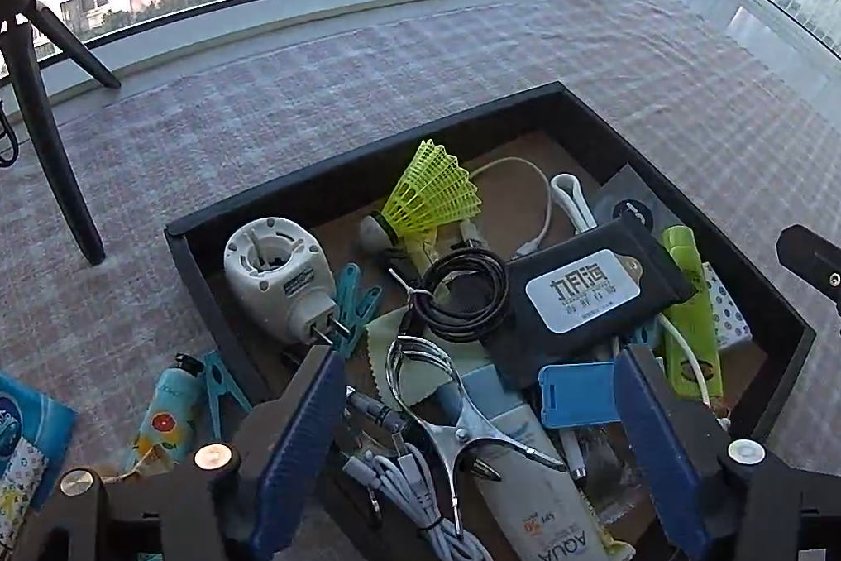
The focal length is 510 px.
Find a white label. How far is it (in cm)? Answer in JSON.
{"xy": [593, 294], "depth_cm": 30.9}
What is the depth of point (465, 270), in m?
0.314
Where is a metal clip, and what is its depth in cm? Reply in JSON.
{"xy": [456, 417], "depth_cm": 25.8}
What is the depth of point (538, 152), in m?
0.456
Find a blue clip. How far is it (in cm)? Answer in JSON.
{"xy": [217, 388], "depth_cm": 23.7}
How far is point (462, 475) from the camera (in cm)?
24.7
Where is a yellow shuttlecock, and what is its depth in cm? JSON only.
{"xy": [427, 190], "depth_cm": 32.5}
